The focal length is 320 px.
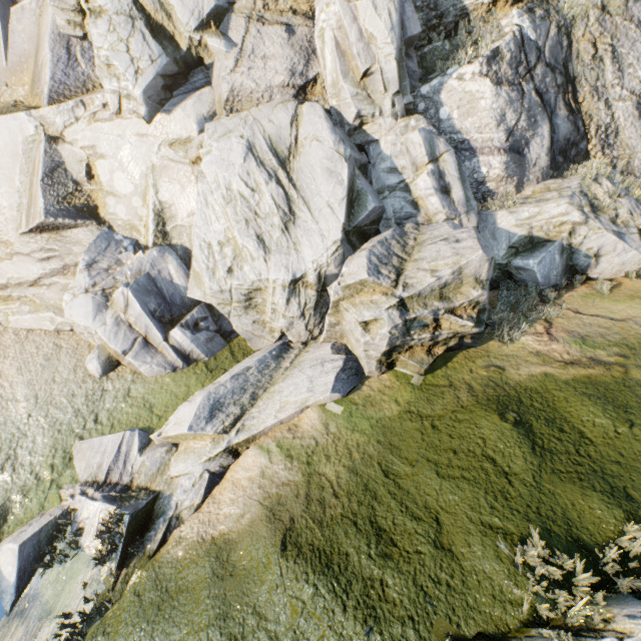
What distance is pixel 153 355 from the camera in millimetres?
9305

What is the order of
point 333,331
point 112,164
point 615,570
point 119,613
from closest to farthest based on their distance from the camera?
point 615,570, point 119,613, point 333,331, point 112,164

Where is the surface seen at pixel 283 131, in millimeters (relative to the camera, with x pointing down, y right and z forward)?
(-5361, -1038, 9102)

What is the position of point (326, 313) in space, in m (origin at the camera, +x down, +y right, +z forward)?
(-0.17, 0.15, 8.45)

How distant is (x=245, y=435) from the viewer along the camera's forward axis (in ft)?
23.6

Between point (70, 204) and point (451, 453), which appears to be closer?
point (451, 453)

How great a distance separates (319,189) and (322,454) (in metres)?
6.21

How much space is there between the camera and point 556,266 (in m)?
7.74

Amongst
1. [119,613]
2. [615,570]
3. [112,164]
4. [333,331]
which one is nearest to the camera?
[615,570]

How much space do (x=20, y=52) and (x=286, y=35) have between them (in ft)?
32.3

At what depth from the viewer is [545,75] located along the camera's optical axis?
8.95 meters

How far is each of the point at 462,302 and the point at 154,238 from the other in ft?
30.2

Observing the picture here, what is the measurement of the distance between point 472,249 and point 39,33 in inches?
632

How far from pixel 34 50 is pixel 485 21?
14850mm

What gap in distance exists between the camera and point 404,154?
8578 millimetres

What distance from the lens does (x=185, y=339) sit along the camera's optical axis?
363 inches

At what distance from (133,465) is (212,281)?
476 cm

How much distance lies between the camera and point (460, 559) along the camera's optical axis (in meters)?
4.45

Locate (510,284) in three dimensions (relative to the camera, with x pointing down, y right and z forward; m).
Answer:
(-0.94, 5.03, 8.50)

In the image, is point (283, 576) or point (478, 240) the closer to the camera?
point (283, 576)

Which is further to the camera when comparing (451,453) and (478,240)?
(478,240)

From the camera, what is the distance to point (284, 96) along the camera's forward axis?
31.0ft

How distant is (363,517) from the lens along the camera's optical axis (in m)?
5.23
